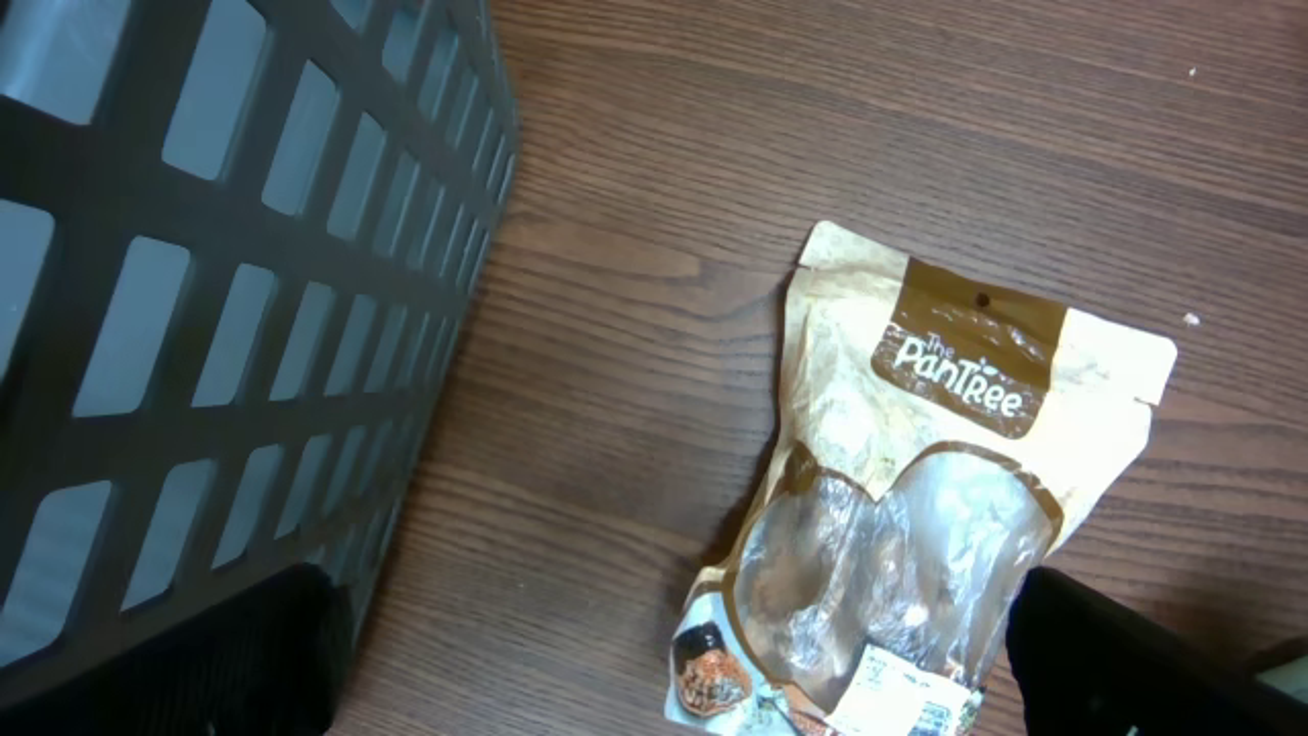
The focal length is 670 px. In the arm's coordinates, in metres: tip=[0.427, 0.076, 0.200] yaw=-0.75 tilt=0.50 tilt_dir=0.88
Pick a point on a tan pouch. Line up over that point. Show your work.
Tan pouch: pixel (969, 395)
Going straight down, the gripper lands at: (670, 468)
Offset right in the picture ≈ 0.125 m
Offset up in the picture ≈ 0.034 m
Picture right, in the arm's axes = (cos(yaw), sin(yaw)) = (cos(-0.75), sin(-0.75)) = (0.732, -0.682)
Picture up, in the arm's axes = (-sin(yaw), cos(yaw)) = (0.682, 0.732)
Move = offset right × picture right + offset up × picture up = 0.125 × (0.732, -0.682) + 0.034 × (0.682, 0.732) = (0.115, -0.060) m
Target = tip + move = (0.427, 0.076) + (0.115, -0.060) = (0.542, 0.016) m
Length of the move = √(0.115² + (-0.060)²) = 0.130 m
Lined up already (within 0.02 m)? 0.130 ≥ 0.02, so no
